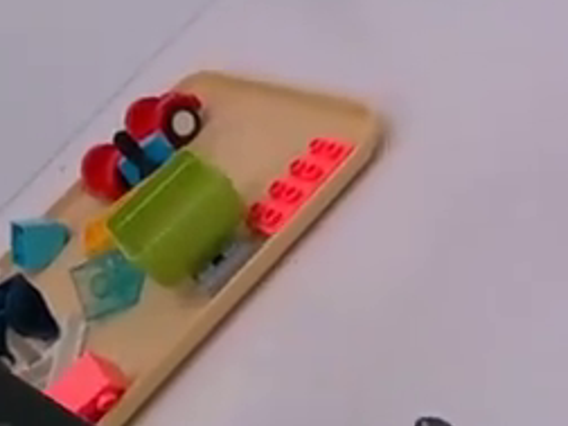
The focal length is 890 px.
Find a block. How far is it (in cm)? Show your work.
Pixel: (109, 282)
Edge pixels: (101, 256), (119, 309)
Apparent size = sqrt((119 - 101)^2 + (309 - 256)^2) = 56 px
Physical size ≈ 3.2 cm
Depth = focal length * physical size / apparent size = 890 * 3.2 / 56 = 50.9 cm
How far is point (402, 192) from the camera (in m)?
0.42
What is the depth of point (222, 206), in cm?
44.7
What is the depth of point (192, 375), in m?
0.42
